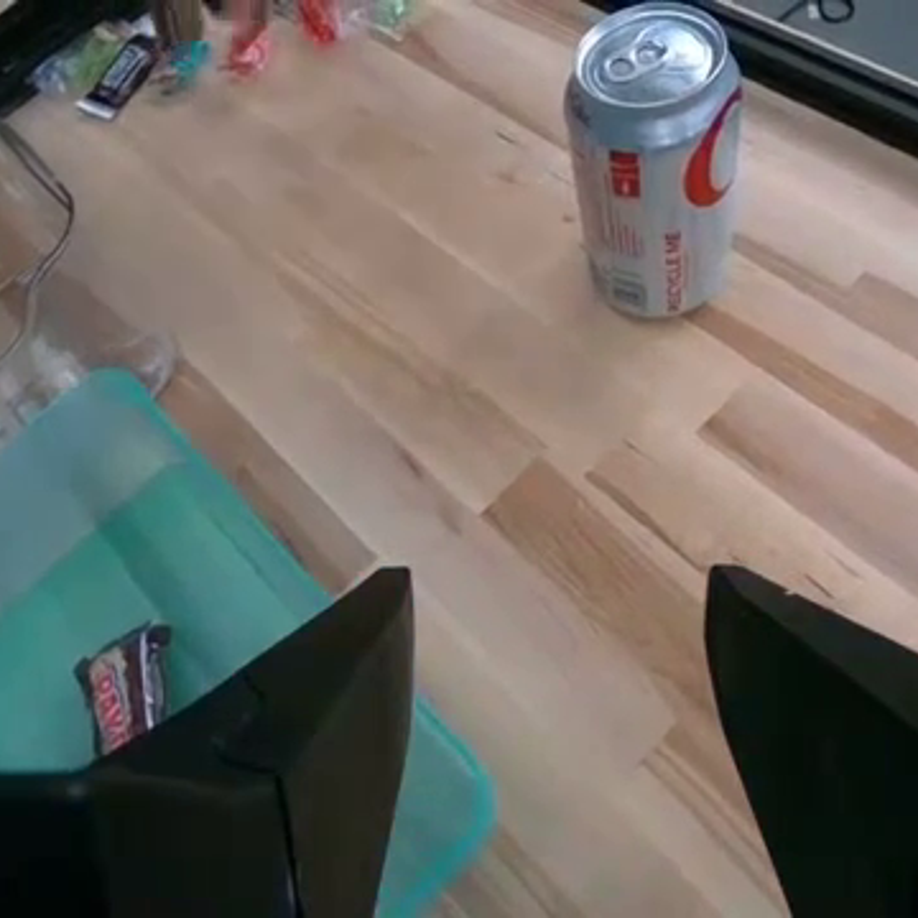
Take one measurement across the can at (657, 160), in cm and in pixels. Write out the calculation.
Real size ≈ 6.1 cm
Edge pixels: (575, 160), (735, 160)
Apparent size = 735 − 575 = 160 px
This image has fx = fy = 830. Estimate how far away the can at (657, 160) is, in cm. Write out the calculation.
Distance = focal length × real size ÷ apparent size = 830 × 6.1 ÷ 160 = 31.6 cm
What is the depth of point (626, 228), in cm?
33.5
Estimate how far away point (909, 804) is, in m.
0.063
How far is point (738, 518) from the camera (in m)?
0.343
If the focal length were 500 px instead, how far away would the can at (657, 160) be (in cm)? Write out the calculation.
Distance = focal length × real size ÷ apparent size = 500 × 6.1 ÷ 160 = 19.1 cm
